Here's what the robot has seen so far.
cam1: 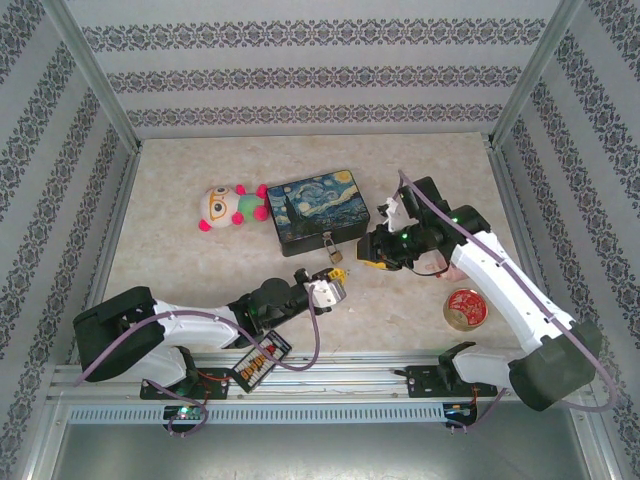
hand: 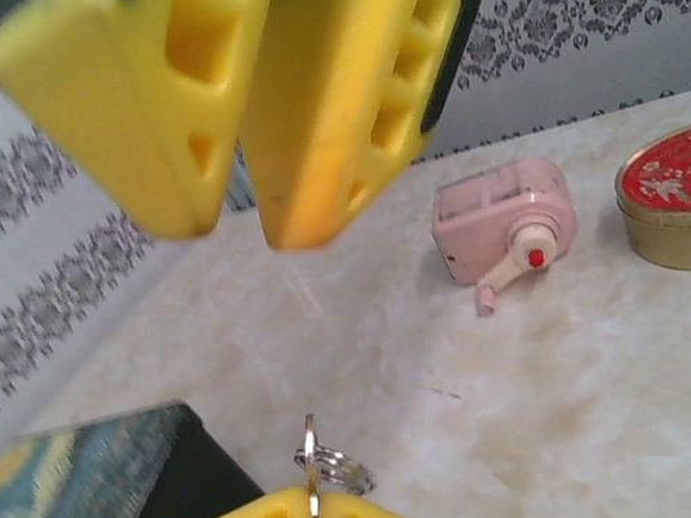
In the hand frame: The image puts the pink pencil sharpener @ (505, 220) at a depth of 353 mm.
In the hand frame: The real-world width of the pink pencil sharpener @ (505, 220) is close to 88 mm.
